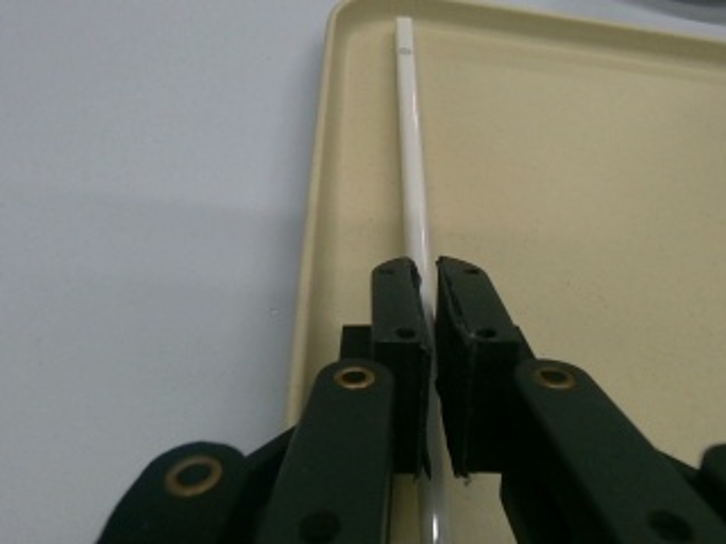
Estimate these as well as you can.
### depth of the spot at pixel x=625, y=51
Use cm.
22.2 centimetres

### Is the stick at pixel x=411, y=171 farther from the camera than the spot at pixel x=588, y=44, or is it the other way around?
The spot at pixel x=588, y=44

### Is the spot at pixel x=173, y=87 in front of the spot at pixel x=28, y=427, as seen from the camera? Yes or no?
No

### Who is nearer to the camera, the spot at pixel x=94, y=39 or the spot at pixel x=400, y=357?
The spot at pixel x=400, y=357

### Depth estimate for the spot at pixel x=291, y=128, please. Use cm.
16.6 centimetres

### Compute the norm of the vector from the stick at pixel x=411, y=171 to the spot at pixel x=400, y=357. Use cm.
9.0 centimetres

